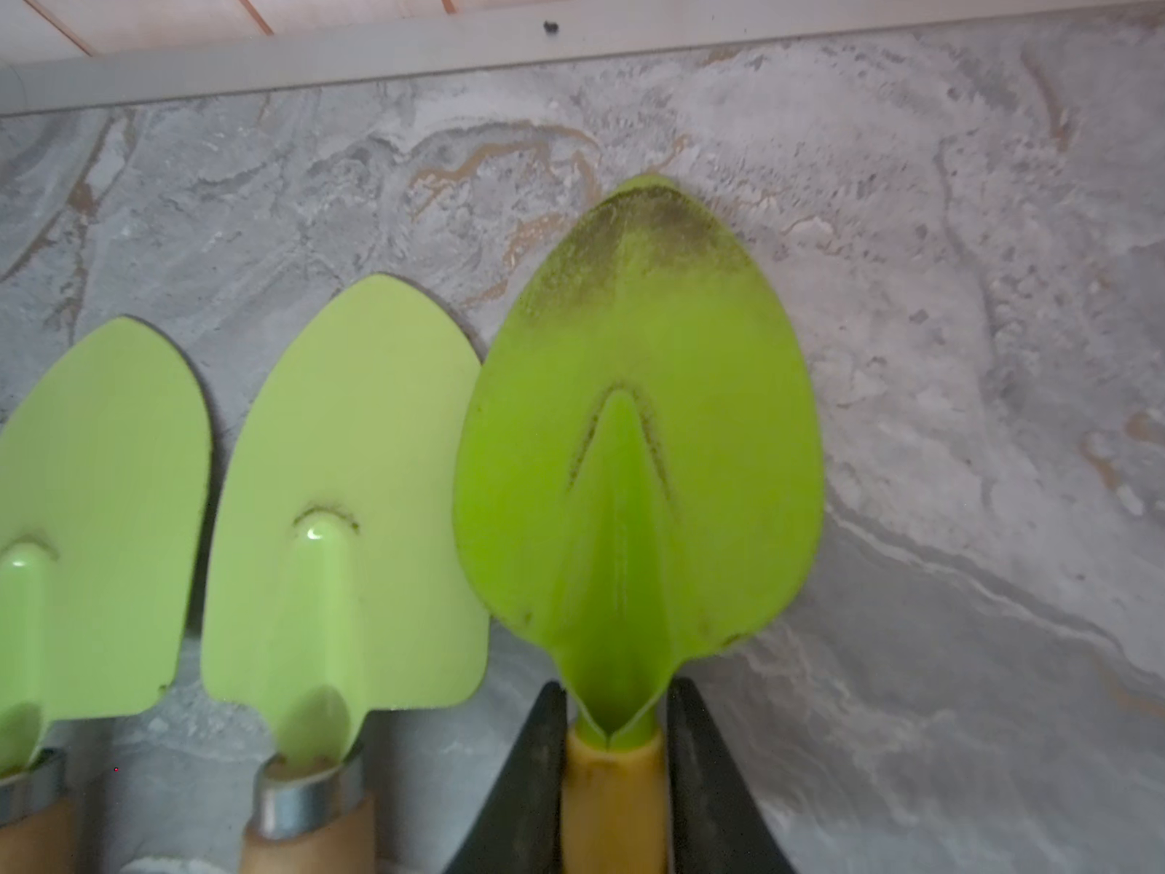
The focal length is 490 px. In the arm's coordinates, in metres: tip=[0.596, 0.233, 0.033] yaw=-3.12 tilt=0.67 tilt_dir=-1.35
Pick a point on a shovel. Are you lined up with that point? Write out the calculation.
Shovel: pixel (76, 544)
Going straight down, the gripper lands at: (626, 710)
Gap right in the picture: about -0.131 m
Gap up in the picture: about 0.028 m
Picture right, in the arm's axes = (cos(yaw), sin(yaw)) = (cos(-3.12), sin(-3.12)) = (-1.000, -0.022)
Picture up, in the arm's axes = (-sin(yaw), cos(yaw)) = (0.022, -1.000)
Move = gap right * picture right + gap up * picture up = -0.131 * (-1.000, -0.022) + 0.028 * (0.022, -1.000) = (0.132, -0.025) m
New position = tip + move = (0.596, 0.233) + (0.132, -0.025) = (0.728, 0.208) m
Length of the move = sqrt(0.132^2 + (-0.025)^2) = 0.134 m
Lined up (within 0.02 m)? 0.134 >= 0.02, so no
